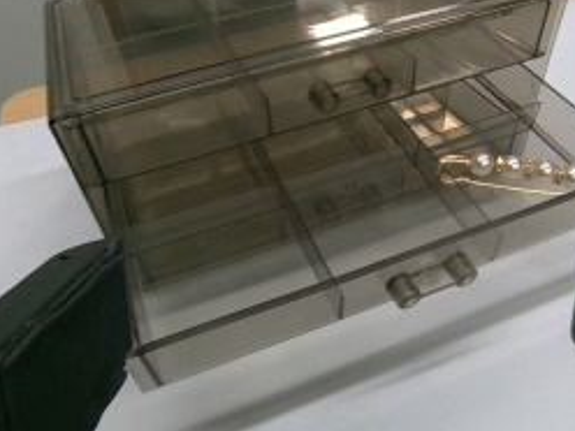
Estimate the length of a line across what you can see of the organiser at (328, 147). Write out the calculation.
Real span ~ 22.9 cm
Opposite edges: (88, 199), (546, 54)
Span in the image = sqrt((546 - 88)**2 + (199 - 54)**2) = 480 px
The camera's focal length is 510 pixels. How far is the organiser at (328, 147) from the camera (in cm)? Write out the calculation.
Distance = focal length * real span / span in the image = 510 * 22.9 / 480 = 24.3 cm
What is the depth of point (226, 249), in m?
0.255
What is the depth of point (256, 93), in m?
0.205
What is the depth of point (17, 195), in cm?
31.5
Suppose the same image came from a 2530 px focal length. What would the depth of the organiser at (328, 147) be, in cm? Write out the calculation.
Distance = focal length * real span / span in the image = 2530 * 22.9 / 480 = 120.7 cm
